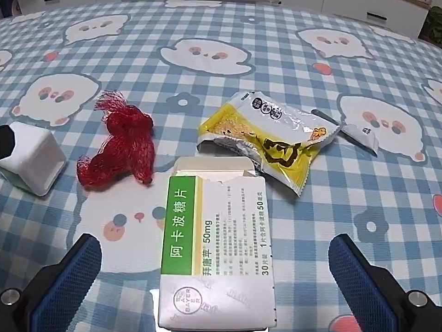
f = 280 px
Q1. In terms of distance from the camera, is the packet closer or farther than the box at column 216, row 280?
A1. farther

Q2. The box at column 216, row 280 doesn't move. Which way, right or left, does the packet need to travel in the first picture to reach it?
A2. left

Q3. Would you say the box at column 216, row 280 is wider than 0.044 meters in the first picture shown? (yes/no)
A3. yes

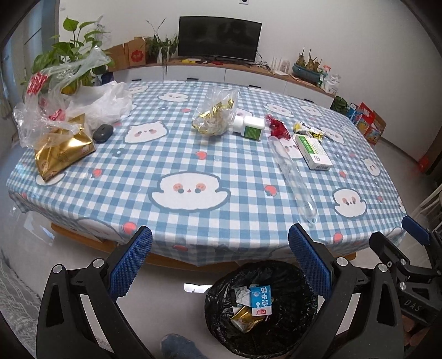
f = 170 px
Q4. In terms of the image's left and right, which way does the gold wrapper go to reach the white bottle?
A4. right

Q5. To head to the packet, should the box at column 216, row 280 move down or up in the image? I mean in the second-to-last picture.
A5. up

